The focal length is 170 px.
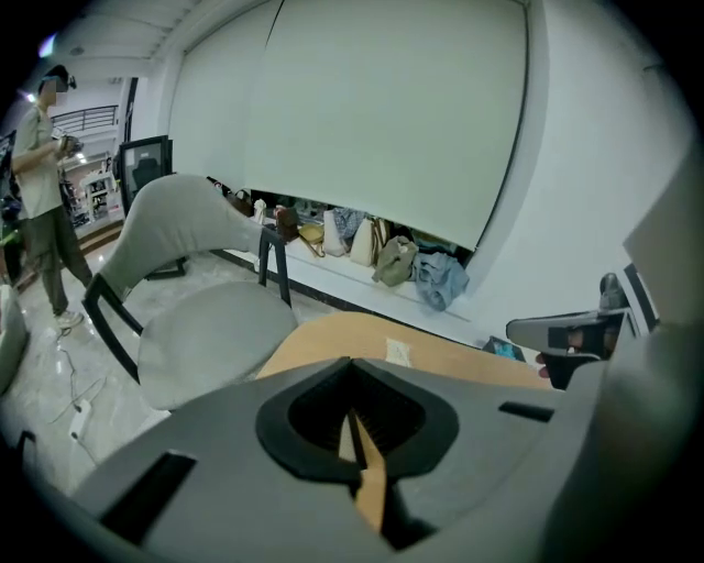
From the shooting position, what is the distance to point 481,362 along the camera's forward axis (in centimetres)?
41.5

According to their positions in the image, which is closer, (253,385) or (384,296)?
(253,385)

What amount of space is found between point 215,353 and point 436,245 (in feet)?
4.556

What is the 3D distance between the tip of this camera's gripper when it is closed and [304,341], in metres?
0.312

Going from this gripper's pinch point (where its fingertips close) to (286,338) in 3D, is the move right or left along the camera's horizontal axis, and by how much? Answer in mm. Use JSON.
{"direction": "left", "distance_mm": 164}

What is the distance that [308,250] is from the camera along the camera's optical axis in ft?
3.216

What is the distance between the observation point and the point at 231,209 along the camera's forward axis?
473mm

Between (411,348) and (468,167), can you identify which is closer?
(411,348)

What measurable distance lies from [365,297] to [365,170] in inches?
29.51

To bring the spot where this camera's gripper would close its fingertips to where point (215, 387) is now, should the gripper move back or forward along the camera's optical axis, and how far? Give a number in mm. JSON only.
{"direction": "forward", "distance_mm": 131}

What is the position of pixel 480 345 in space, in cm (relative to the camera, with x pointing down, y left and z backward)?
(45.7, -87.5, -90.5)

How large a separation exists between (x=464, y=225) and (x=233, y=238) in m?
1.122

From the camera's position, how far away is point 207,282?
3.493ft

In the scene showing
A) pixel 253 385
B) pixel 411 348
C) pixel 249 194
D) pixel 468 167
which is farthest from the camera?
pixel 249 194

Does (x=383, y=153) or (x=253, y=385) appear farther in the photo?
(x=383, y=153)

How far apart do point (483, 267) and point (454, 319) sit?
13.59 inches

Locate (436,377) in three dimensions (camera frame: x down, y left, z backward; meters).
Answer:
(0.052, -0.045, -0.074)

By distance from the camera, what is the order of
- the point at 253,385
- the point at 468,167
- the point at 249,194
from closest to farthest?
the point at 253,385 < the point at 468,167 < the point at 249,194

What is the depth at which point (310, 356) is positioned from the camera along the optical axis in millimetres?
351

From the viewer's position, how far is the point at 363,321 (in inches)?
18.81

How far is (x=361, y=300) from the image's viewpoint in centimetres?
104.5

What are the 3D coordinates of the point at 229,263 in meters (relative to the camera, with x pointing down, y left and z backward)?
(-0.132, 1.088, -1.320)

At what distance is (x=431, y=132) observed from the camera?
0.648 m

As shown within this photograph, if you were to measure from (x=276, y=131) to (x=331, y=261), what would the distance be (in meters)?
0.990

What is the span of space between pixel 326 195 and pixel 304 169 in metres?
0.229

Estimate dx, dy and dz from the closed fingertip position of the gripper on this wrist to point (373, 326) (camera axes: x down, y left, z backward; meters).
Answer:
(0.087, -0.061, -0.360)

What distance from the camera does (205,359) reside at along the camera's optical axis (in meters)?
0.276
